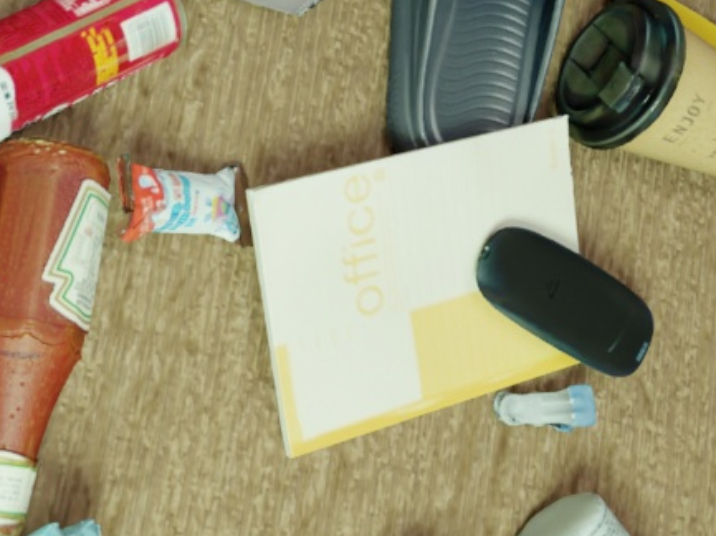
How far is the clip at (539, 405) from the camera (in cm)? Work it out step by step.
Opposite edges: (495, 415), (596, 404)
Real size ≈ 5.7 cm
Size in the image = √((596 − 495)² + (415 − 404)²) = 102 px
Focal length ≈ 1520 px
Depth = focal length × real size / size in the image = 1520 × 5.7 / 102 = 84.9 cm
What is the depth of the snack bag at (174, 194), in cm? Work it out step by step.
Opposite edges: (120, 198), (241, 200)
Real size ≈ 6.2 cm
Size in the image = √((241 − 120)² + (200 − 198)²) = 121 px
Depth = focal length × real size / size in the image = 1520 × 6.2 / 121 = 77.9 cm
